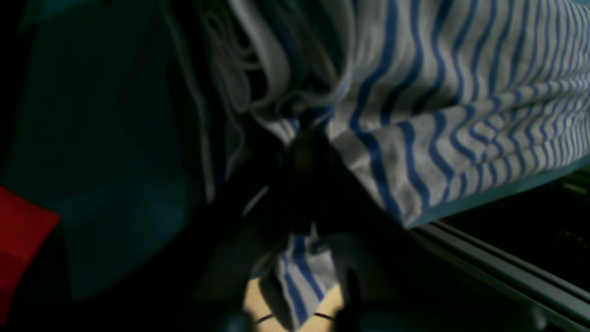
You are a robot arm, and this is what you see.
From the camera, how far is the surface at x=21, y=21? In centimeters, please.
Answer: approximately 7.5 cm
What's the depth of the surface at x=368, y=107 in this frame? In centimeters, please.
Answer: approximately 13.6 cm
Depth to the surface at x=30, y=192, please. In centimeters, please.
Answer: approximately 8.7 cm
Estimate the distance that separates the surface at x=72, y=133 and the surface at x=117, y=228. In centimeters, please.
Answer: approximately 4.0 cm
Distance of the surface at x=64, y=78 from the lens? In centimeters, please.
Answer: approximately 8.3 cm
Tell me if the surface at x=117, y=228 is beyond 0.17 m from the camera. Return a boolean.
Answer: false
